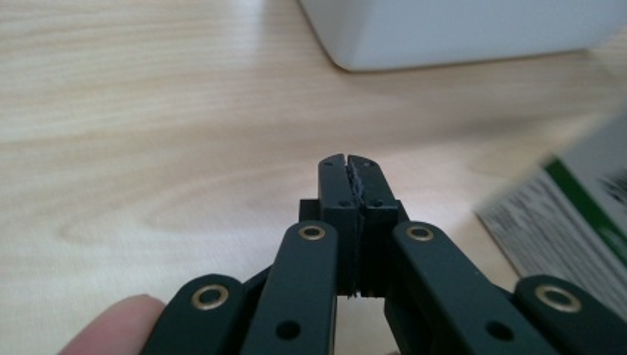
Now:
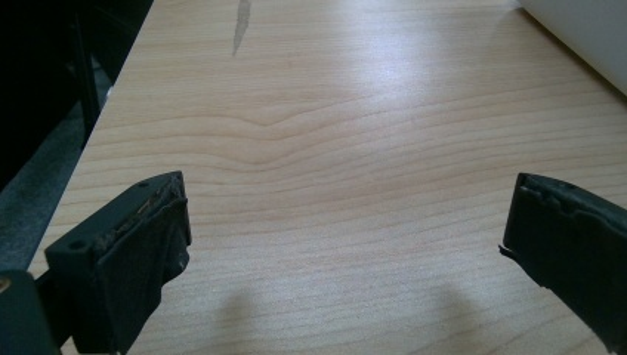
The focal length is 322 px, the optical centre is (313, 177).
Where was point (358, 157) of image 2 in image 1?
[57, 64]
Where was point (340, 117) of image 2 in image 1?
[54, 28]
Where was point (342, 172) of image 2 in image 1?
[33, 76]
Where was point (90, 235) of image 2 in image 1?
on the gripper
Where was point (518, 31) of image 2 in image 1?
out of view
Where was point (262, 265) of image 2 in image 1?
out of view
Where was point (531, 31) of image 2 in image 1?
out of view
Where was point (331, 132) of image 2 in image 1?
[38, 41]
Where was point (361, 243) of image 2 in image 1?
[26, 133]
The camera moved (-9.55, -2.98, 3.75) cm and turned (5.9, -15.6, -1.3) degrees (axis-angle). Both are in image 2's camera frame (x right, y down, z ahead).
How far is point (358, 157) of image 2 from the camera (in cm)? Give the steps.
In image 1: (57, 64)
Lens distortion: small
With the camera's turn undone = (57, 64) rotated by (-5.9, 15.6, 1.3) degrees = (183, 110)
Parallax in x = 183 - 358 = -175 px
Pixels from centre = 183 - 313 = -130 px
Depth = (focal length · move right - pixels from centre · move ahead) / parallax = (322 · (-9.55) - (-130) · 3.75) / (-175) = (-3075.1 - (-487.5)) / (-175) = -2587.6 / (-175) = 14.8 cm
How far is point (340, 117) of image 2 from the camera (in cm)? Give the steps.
In image 1: (54, 28)
Lens distortion: small
With the camera's turn undone = (54, 28) rotated by (-5.9, 15.6, 1.3) degrees = (184, 81)
Parallax in x = 184 - 340 = -156 px
Pixels from centre = 184 - 313 = -129 px
Depth = (focal length · move right - pixels from centre · move ahead) / parallax = (322 · (-9.55) - (-129) · 3.75) / (-156) = (-3075.1 - (-483.75)) / (-156) = -2591.35 / (-156) = 16.6 cm
